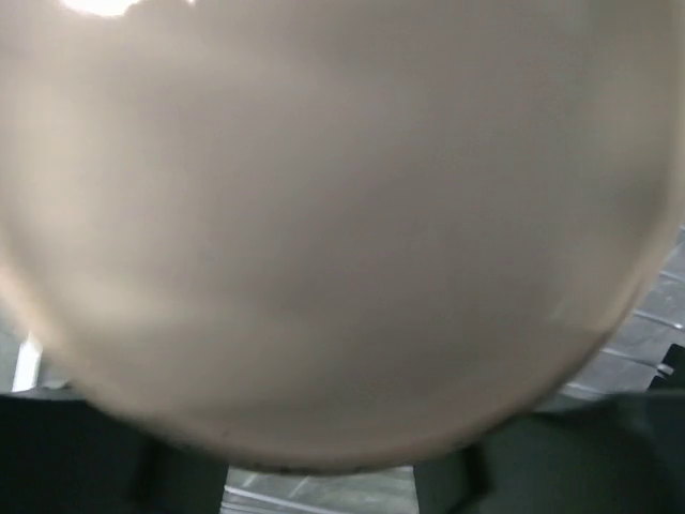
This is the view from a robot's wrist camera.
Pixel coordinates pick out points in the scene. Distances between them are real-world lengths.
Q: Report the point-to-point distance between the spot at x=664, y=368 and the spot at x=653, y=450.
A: 12.7 inches.
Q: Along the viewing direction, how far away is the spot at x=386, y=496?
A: 11.1 inches.
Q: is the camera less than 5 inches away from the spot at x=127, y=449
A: Yes.
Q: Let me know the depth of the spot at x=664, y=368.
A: 11.0 inches.
